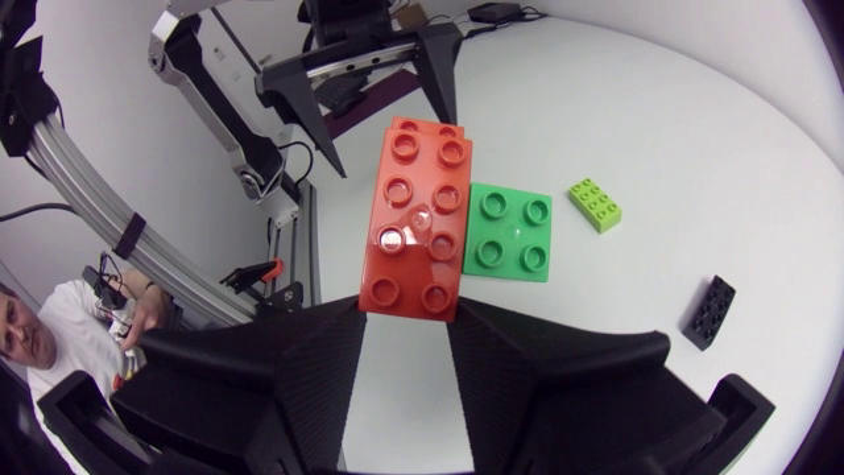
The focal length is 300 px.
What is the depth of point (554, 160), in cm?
36.7
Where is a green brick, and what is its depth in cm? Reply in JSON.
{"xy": [512, 231], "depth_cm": 9.6}
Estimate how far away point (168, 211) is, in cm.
110.8
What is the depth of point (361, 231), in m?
0.451
